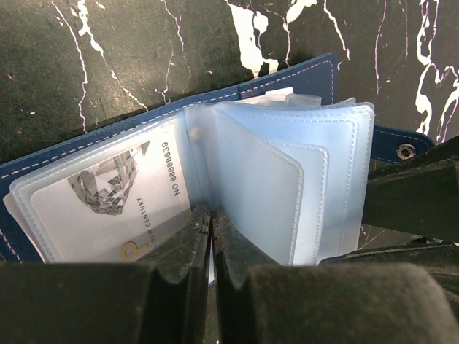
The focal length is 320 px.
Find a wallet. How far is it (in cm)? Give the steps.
Position in the image: (268, 158)
Edge pixels: (3, 257), (410, 131)
Apparent size = sqrt((410 - 3)**2 + (257 - 131)**2) = 426 px
Real size ~ 17.6 cm
Depth = focal length * real size / apparent size = 320 * 17.6 / 426 = 13.2 cm
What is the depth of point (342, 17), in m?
0.155
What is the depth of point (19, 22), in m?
0.090
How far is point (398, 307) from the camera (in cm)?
3.0
